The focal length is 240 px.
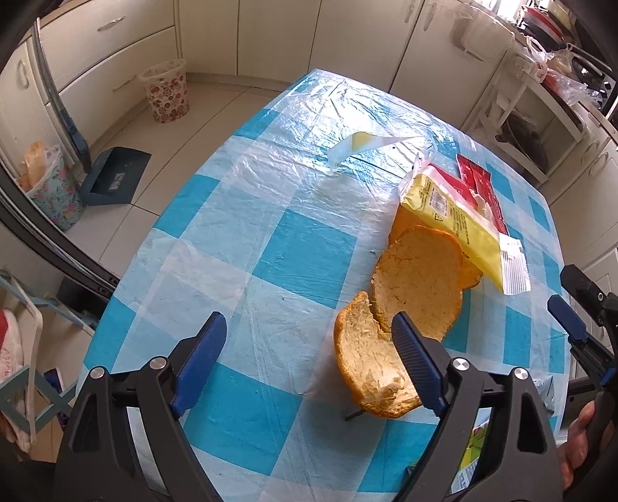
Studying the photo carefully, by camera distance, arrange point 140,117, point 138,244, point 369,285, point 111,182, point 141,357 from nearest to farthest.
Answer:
point 141,357, point 369,285, point 138,244, point 111,182, point 140,117

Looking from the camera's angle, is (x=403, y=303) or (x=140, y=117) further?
(x=140, y=117)

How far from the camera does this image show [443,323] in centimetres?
12.1

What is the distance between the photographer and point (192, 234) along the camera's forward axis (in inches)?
5.73

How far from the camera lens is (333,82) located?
273mm

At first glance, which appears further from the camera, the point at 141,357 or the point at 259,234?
the point at 259,234

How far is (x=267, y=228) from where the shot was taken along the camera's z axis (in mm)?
158

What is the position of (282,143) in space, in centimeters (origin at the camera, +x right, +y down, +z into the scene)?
(-2.3, -9.6, 19.8)

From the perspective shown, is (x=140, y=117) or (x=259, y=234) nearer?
(x=259, y=234)

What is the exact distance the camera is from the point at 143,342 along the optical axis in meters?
0.108

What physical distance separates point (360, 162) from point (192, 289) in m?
0.173

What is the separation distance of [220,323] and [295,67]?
112.6 cm

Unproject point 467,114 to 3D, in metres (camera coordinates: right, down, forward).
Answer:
(0.687, -0.588, 0.723)

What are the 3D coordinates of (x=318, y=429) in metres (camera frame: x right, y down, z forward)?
(0.006, 0.100, 0.105)

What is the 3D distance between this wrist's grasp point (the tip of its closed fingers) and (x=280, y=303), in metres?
0.017

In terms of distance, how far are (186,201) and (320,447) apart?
0.608 feet

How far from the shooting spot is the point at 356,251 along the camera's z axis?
0.530ft

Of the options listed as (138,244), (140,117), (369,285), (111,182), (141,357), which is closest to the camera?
(141,357)

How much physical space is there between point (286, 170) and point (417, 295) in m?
0.134

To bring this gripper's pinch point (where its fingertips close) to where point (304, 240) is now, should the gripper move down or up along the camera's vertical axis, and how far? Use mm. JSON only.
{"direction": "up", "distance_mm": 42}

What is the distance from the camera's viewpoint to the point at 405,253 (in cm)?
13.6

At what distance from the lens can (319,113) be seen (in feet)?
0.754

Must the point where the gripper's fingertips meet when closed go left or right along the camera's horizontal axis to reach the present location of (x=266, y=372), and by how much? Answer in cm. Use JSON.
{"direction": "left", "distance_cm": 2.2}

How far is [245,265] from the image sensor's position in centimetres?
14.3

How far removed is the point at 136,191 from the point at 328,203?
777 millimetres

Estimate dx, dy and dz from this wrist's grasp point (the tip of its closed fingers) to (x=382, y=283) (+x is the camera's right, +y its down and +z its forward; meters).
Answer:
(0.044, -0.016, 0.003)

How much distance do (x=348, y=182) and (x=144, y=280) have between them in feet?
0.557
